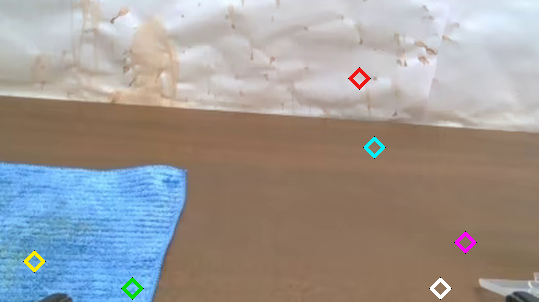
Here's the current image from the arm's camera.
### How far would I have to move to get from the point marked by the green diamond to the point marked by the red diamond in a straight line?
0.428m

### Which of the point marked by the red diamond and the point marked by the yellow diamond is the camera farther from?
The point marked by the red diamond

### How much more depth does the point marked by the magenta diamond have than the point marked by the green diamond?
0.092m

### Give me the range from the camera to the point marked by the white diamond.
0.350m

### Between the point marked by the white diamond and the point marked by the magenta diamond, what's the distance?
0.079m

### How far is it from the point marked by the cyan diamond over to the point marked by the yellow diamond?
0.405m

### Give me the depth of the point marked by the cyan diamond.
0.569m

